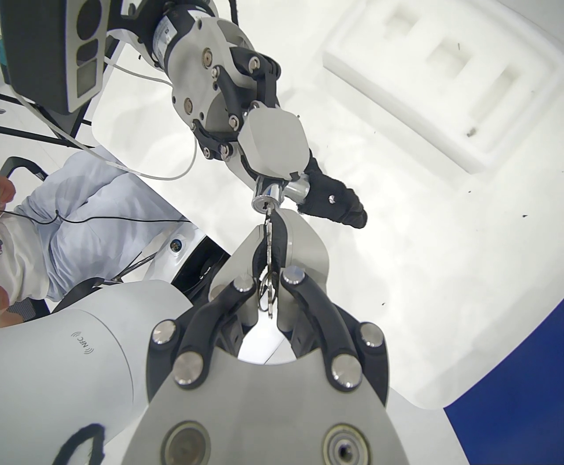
1. Which of the key located at (269, 231) and the spot at pixel (357, 198) is the camera farther from?
the spot at pixel (357, 198)
2. What's the distance from my viewpoint to the spot at pixel (121, 84), in centimeters? Round it. Don't use digits.
forty-seven centimetres
3. What distance is the keyhole located at (264, 203) from the camera at, in centimeters? Round it. Don't use digits.
thirteen centimetres
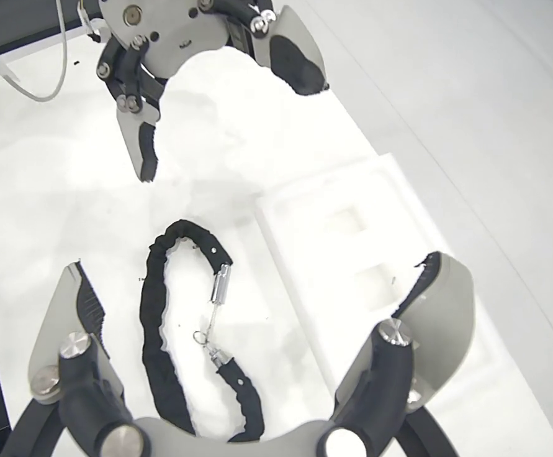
4. Which of the spot at pixel (242, 224) and the spot at pixel (377, 418) is the camera farther from?
the spot at pixel (242, 224)
5. What's the distance from my viewpoint to the spot at pixel (548, 153), in centimeters? Round it. Don't use digits.
one hundred twenty-eight centimetres
6. What distance is the spot at pixel (214, 275) from the camera at, in centimeters? Round it. Don't use digits.
thirty-eight centimetres
